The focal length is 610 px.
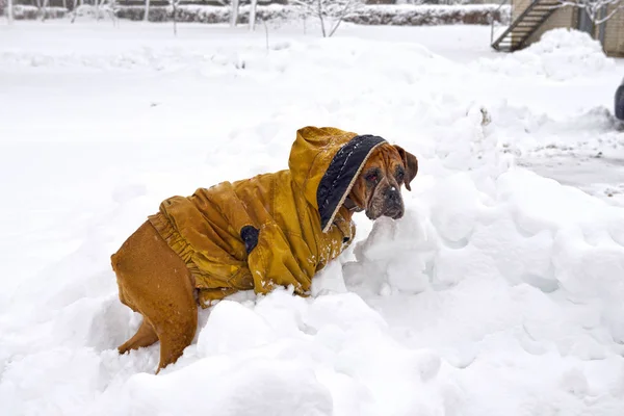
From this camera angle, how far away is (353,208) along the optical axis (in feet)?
10.2

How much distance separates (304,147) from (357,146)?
0.29 metres

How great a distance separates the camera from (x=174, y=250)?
9.37ft

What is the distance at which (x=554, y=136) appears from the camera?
29.1 feet

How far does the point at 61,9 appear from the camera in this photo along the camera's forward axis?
1335 inches

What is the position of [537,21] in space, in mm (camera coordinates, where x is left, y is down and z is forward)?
(-8105, -6720, 21859)

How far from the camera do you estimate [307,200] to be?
298cm

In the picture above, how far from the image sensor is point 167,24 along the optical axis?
30.0m

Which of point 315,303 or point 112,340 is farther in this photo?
point 112,340

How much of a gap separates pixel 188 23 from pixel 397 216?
30623 mm

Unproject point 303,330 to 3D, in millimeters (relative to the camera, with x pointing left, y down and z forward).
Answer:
(39, 533, 2650)

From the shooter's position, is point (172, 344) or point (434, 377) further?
point (172, 344)

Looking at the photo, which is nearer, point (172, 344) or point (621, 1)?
point (172, 344)

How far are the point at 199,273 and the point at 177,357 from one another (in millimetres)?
399

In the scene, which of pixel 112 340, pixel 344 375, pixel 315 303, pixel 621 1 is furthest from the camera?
pixel 621 1

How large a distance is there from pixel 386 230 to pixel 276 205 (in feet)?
2.12

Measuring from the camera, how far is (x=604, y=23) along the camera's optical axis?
754 inches

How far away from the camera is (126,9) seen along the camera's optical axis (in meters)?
32.2

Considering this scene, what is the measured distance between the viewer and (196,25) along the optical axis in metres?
29.6

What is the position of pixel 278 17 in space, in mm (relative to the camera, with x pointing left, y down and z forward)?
(1619, -9143, 29094)

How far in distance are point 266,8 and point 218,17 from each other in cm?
301

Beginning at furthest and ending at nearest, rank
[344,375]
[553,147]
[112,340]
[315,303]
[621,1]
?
1. [621,1]
2. [553,147]
3. [112,340]
4. [315,303]
5. [344,375]

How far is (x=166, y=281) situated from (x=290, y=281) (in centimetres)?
58
